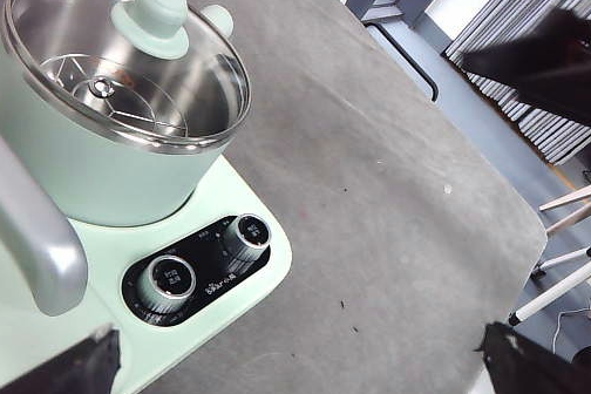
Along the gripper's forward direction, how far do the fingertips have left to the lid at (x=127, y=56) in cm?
25.1 centimetres.

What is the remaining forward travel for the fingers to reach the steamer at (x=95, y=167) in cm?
19.7 centimetres.

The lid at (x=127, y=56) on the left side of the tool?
Yes.

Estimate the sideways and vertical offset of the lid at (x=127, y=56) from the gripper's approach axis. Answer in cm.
Left 11.3 centimetres, up 4.5 centimetres.

